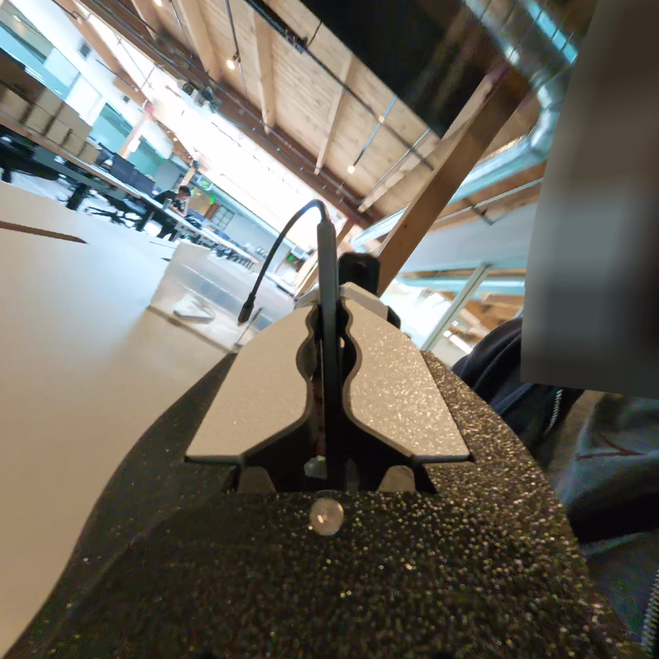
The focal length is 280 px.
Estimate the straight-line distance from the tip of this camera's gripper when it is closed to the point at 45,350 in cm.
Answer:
21.5

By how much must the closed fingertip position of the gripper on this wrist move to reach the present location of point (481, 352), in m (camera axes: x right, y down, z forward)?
(0.212, 0.043, 0.243)

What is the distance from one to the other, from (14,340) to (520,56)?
2339 millimetres

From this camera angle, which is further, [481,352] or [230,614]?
[481,352]

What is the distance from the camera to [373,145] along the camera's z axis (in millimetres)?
4402

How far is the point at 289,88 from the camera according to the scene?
4.427 metres

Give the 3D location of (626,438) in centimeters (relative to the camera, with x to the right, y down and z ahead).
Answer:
(22.3, 8.2, 20.7)

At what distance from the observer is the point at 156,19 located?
4799 millimetres

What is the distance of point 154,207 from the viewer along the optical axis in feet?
11.692

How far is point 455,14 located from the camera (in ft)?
5.789

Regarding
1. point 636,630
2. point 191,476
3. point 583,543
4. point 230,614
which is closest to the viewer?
point 230,614

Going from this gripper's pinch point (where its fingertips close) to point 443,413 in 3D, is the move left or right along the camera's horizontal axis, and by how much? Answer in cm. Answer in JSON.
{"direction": "right", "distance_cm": 3.1}

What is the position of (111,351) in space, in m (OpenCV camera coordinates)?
(-0.195, 0.020, 0.248)

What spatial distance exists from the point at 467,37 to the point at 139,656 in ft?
9.238

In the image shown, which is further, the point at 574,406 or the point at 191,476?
the point at 574,406

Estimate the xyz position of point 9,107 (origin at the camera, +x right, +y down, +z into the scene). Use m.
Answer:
(-1.903, -1.317, 1.644)

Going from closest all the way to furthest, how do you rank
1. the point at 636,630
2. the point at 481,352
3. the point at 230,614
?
the point at 230,614 < the point at 636,630 < the point at 481,352

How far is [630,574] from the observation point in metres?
0.166

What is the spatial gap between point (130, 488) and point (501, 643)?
67mm

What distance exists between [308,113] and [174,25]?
274.8 cm

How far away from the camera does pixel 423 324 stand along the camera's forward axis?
143.66 inches

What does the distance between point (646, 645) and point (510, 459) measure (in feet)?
0.687

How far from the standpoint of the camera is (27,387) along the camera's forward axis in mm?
167

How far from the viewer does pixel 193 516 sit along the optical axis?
0.160 feet

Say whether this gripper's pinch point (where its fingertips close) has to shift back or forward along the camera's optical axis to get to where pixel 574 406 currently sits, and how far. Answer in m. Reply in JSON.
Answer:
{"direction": "forward", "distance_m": 0.116}

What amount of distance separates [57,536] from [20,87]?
2.859 m

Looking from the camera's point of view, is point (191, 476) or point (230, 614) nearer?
point (230, 614)
